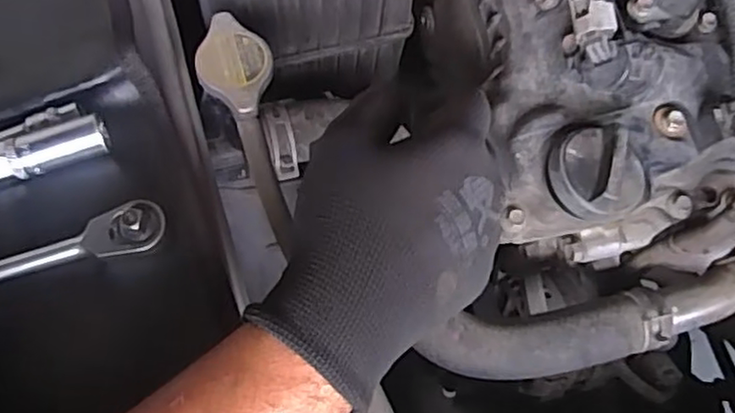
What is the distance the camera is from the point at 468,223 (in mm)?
283

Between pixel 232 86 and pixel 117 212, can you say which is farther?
pixel 232 86

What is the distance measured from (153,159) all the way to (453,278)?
0.178m

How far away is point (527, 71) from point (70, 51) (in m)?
0.268

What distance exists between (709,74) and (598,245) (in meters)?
0.124

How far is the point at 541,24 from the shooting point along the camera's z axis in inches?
16.94

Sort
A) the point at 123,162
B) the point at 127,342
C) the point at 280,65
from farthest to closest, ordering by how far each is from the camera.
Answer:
the point at 280,65, the point at 123,162, the point at 127,342

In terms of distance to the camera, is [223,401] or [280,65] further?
[280,65]

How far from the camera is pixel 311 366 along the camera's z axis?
0.243 meters

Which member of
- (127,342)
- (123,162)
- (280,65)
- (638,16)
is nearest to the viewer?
(127,342)

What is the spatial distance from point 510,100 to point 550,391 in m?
0.279

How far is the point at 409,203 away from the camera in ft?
0.882

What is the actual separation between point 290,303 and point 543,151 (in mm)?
208

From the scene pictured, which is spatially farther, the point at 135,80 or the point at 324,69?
the point at 324,69

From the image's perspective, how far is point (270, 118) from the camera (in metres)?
0.447

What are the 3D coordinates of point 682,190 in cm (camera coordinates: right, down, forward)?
(20.1, -0.9, 43.9)

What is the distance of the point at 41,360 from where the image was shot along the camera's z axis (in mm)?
320

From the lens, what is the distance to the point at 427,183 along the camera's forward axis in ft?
0.899

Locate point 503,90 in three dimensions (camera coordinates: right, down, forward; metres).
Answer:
(0.083, -0.071, 0.423)

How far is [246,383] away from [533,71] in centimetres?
27.8

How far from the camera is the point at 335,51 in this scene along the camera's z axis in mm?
490

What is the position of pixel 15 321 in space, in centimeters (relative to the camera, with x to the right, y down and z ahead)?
(-17.9, 5.8, 32.7)

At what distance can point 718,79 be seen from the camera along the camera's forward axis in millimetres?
435
